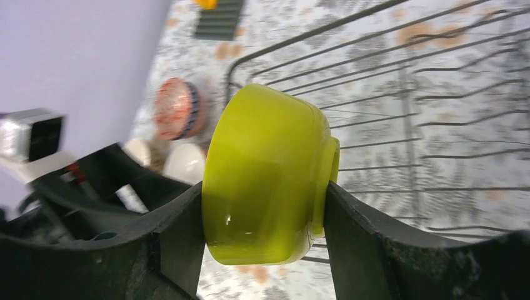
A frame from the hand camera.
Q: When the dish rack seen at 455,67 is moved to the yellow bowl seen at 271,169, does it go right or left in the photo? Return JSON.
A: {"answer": "left"}
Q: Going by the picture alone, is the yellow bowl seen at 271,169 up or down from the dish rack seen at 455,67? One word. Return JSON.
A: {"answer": "down"}
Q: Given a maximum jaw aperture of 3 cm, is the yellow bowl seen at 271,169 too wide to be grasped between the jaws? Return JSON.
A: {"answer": true}
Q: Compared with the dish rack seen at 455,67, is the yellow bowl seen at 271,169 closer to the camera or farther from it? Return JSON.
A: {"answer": "closer"}
